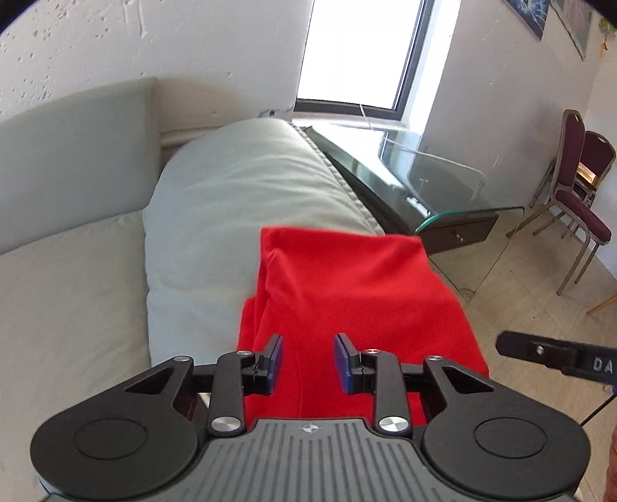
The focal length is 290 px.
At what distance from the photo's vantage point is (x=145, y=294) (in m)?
0.341

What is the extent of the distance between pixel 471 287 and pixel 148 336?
3.450 ft

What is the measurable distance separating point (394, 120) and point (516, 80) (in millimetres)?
752

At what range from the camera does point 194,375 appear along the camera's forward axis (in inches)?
3.51

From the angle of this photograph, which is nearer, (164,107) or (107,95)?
(107,95)

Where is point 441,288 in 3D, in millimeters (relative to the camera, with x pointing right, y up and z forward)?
(126, -17, 258)

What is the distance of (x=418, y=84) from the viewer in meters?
0.835

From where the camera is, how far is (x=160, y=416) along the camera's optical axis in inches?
2.26

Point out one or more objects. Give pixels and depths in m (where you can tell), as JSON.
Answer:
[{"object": "bright window", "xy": [359, 50]}, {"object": "sofa", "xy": [239, 182], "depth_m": 0.377}, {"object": "red cloth", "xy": [347, 294], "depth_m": 0.239}]

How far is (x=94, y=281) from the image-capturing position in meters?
0.326

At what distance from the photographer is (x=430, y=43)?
0.710 meters

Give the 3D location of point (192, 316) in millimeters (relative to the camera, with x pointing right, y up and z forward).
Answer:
(-120, -45, 267)

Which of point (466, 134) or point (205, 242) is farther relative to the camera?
point (466, 134)

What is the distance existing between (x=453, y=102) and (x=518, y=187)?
117.0 centimetres

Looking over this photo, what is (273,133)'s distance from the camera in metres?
0.485

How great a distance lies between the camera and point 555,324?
0.977 meters

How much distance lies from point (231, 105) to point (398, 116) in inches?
26.16

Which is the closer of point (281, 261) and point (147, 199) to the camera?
point (281, 261)
